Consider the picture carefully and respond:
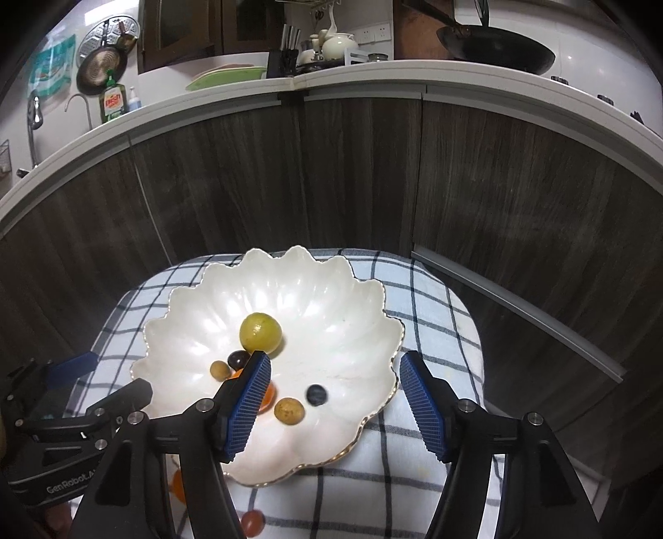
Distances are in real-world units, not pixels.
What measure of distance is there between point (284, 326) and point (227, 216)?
430 millimetres

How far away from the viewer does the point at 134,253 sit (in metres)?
0.46

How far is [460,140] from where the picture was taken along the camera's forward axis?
1.113 ft

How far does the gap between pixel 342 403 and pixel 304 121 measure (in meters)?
0.66

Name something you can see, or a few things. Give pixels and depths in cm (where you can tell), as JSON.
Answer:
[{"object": "white scalloped bowl", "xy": [331, 298], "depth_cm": 31.0}, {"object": "grey rail", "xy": [517, 310], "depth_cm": 40.0}, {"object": "blueberry", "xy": [317, 393], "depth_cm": 23.1}, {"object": "small red fruit", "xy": [253, 522]}, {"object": "green-yellow fruit", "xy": [261, 332], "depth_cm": 25.6}]

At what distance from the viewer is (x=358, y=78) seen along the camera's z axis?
15.02 inches

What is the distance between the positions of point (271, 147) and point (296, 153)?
8.2 cm

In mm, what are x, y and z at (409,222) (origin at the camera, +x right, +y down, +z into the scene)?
(157, -134, 517)

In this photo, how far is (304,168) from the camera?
0.68 metres

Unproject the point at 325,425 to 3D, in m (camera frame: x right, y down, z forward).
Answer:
(-0.009, 0.128, 0.209)

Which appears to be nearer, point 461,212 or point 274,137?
point 461,212

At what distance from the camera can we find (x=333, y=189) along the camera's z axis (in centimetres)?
64.0

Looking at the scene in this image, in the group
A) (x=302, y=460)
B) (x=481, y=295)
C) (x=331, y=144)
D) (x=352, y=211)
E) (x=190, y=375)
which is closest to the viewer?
(x=302, y=460)

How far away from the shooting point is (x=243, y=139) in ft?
1.73

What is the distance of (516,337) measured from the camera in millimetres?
420

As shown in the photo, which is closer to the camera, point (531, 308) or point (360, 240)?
point (531, 308)

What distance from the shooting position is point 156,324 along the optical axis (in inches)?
9.73

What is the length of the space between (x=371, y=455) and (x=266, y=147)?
680 millimetres
